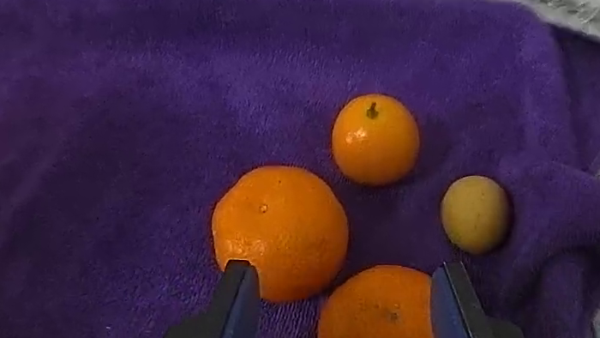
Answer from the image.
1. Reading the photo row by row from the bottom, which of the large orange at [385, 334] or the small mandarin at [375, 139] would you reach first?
The large orange
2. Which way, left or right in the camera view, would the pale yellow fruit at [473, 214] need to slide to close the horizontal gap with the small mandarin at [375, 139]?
Left
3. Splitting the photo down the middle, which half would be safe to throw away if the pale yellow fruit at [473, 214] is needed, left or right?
Left
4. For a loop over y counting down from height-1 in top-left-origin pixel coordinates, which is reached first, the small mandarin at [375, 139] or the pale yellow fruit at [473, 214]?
The pale yellow fruit
